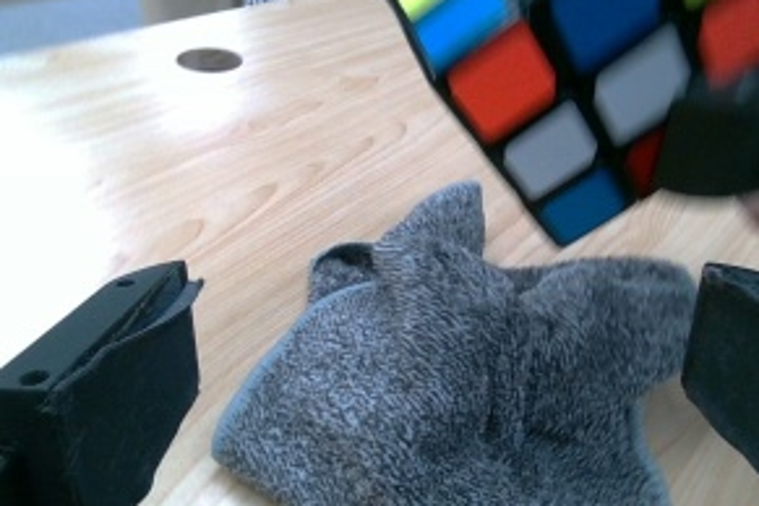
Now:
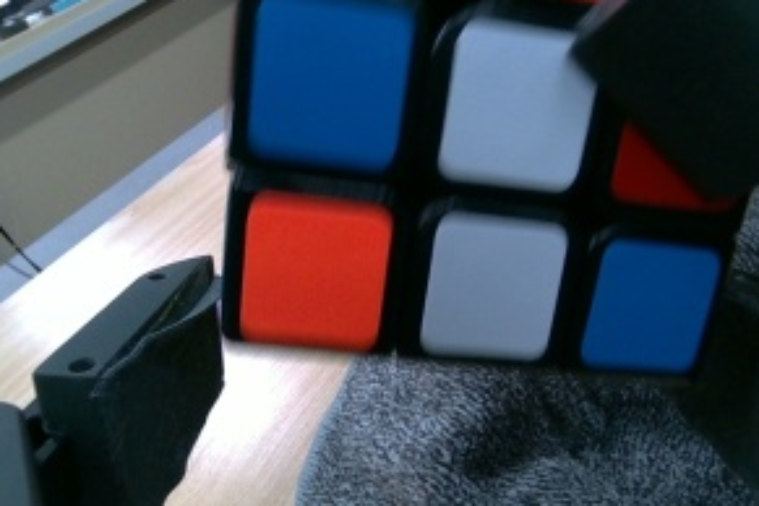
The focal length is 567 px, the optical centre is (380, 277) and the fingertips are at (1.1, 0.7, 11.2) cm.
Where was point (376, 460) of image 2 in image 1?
[328, 417]
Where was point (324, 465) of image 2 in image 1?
[256, 405]
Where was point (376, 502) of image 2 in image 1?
[307, 455]
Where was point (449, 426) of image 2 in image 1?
[420, 408]
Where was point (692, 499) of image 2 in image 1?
out of view
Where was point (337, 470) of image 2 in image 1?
[269, 413]
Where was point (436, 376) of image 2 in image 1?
[416, 359]
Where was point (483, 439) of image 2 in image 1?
[443, 428]
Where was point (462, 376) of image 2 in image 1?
[443, 367]
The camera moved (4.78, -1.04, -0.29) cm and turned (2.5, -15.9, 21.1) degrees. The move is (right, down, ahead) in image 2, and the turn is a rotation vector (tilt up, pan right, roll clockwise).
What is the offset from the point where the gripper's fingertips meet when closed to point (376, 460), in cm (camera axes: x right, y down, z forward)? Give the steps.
Same point in image 1: (328, 417)
Lens distortion: small
Without the rotation = (328, 417) rotated by (-2.5, 15.9, -21.1) degrees = (545, 427)
Shift in x = 545 - 376 = 169 px
Pixels from centre = 545 - 380 = 165 px
Depth = (focal length × move right - pixels from centre × move ahead) / shift = (567 × 4.78 - 165 × (-0.29)) / 169 = (2710.26 - (-47.85)) / 169 = 2758.11 / 169 = 16.3 cm
Right of the camera = (x - centre x) × depth / focal length = (376 - 380) × 16.3 / 567 = -0.1 cm
Down from the camera = (y - centre y) × depth / focal length = (460 - 277) × 16.3 / 567 = 5.3 cm
Offset = (right, down, depth) - fingertips = (-0.1, 5.3, 16.3) - (1.1, 0.7, 11.2) = (-1.2, 4.6, 5.1) cm
If I closed now, would that point be between the fingertips? no
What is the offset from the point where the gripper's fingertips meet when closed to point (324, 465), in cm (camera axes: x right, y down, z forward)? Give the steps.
Same point in image 1: (256, 405)
Lens distortion: small
Without the rotation = (256, 405) rotated by (-2.5, 15.9, -21.1) degrees = (470, 437)
Shift in x = 470 - 324 = 146 px
Pixels from centre = 470 - 380 = 90 px
Depth = (focal length × move right - pixels from centre × move ahead) / shift = (567 × 4.78 - 90 × (-0.29)) / 146 = (2710.26 - (-26.1)) / 146 = 2736.36 / 146 = 18.7 cm
Right of the camera = (x - centre x) × depth / focal length = (324 - 380) × 18.7 / 567 = -1.8 cm
Down from the camera = (y - centre y) × depth / focal length = (465 - 277) × 18.7 / 567 = 6.2 cm
Offset = (right, down, depth) - fingertips = (-1.8, 6.2, 18.7) - (1.1, 0.7, 11.2) = (-2.9, 5.5, 7.5) cm
If I closed now, would that point be between the fingertips? no
